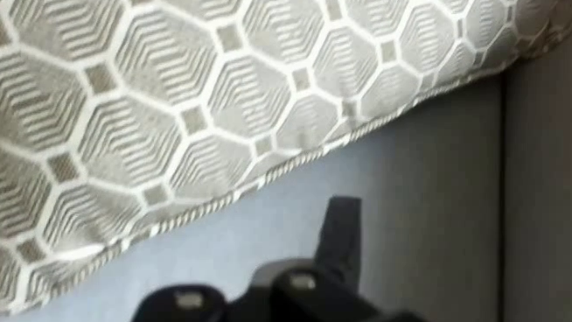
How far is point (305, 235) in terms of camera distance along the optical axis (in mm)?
465

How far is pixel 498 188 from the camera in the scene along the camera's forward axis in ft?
1.743

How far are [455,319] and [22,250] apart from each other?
12.38 inches

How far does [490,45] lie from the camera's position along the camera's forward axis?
1.423 feet

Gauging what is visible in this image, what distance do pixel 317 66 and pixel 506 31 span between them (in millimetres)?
164

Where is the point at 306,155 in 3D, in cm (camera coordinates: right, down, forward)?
(1.3, -0.3, 38.6)

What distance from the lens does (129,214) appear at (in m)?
0.341

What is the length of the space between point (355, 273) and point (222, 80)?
0.213 m

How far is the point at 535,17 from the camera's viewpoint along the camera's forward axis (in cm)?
45.5

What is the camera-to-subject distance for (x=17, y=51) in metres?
0.310

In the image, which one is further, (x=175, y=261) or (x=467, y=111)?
(x=467, y=111)

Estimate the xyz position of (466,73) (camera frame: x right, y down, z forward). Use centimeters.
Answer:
(12.5, -6.1, 43.3)

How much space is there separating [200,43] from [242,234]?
0.533 ft

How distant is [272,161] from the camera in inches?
14.51

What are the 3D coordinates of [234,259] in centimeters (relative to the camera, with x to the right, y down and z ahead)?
(-3.3, 6.6, 44.4)

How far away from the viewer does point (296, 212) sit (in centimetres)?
46.5

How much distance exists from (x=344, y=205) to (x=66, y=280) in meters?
0.240

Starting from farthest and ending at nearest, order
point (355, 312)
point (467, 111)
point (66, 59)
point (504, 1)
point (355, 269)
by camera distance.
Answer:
point (467, 111) > point (504, 1) > point (66, 59) > point (355, 269) > point (355, 312)

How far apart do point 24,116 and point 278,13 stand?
129 mm

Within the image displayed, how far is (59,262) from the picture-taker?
13.29 inches

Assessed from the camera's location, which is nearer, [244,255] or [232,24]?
[232,24]

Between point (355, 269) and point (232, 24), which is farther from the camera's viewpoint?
point (232, 24)

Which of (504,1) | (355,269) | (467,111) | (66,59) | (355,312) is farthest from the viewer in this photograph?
(467,111)
